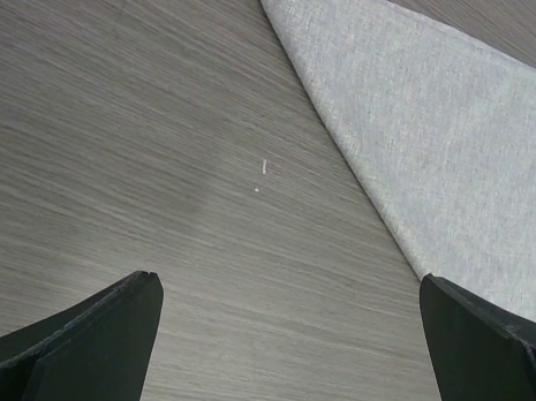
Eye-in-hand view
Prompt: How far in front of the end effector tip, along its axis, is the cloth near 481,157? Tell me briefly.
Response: Looks like 23.9 cm.

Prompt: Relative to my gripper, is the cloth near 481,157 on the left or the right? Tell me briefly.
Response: Right, that's it.

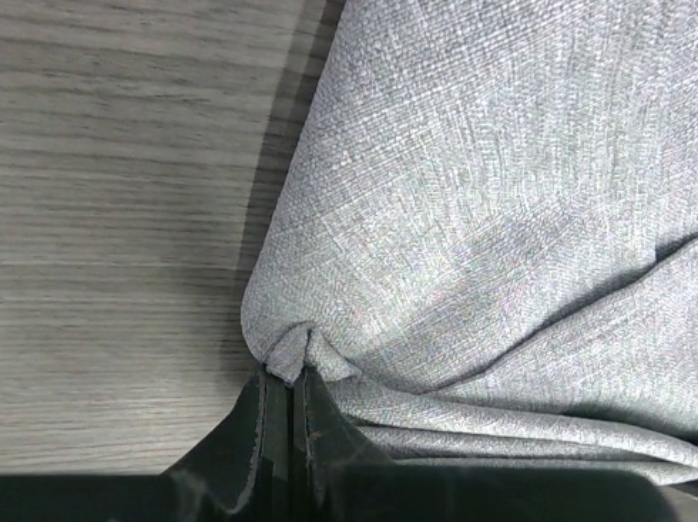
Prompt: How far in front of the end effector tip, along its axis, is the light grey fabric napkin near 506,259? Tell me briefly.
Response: Looks like 2.3 cm.

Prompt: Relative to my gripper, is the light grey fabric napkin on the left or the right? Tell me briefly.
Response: Right, that's it.

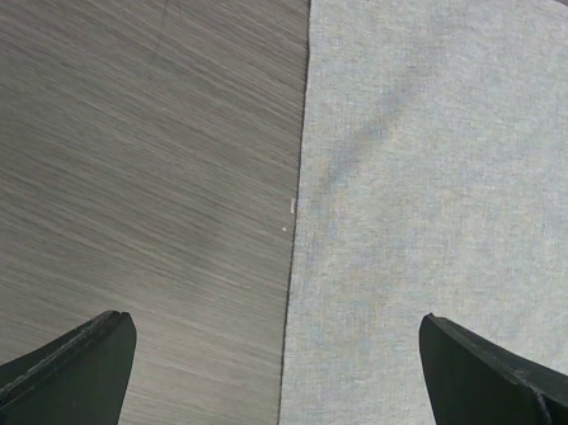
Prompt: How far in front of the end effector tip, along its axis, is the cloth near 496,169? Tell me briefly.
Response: Looks like 23.9 cm.

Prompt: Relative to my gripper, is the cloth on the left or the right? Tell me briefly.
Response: Right, that's it.

